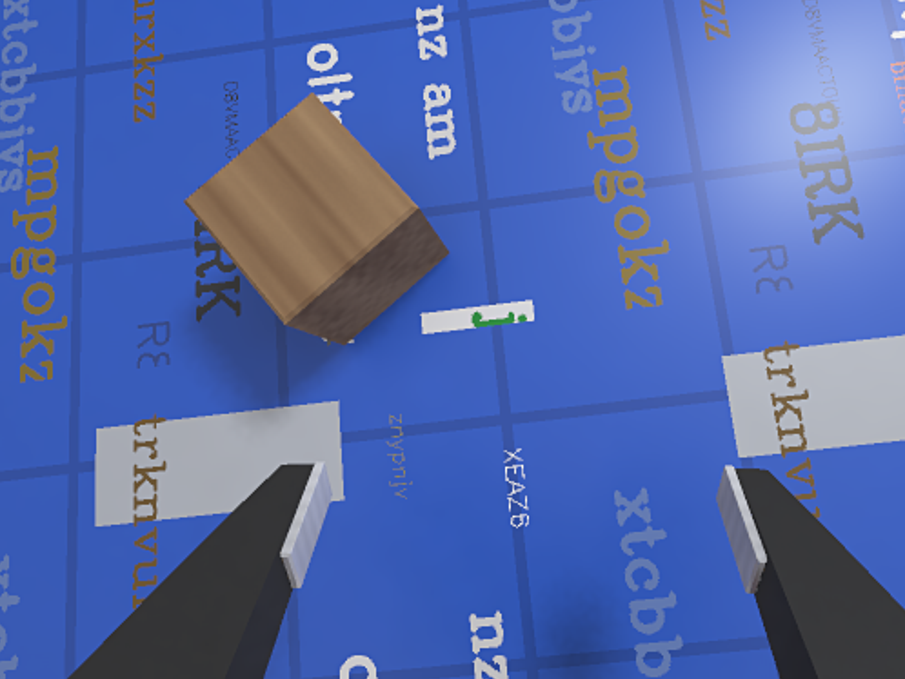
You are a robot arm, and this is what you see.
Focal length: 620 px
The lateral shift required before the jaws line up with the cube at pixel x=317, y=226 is 4.1 cm to the left.
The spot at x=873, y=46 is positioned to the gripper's right.
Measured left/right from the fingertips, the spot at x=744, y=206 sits 5.4 cm to the right.
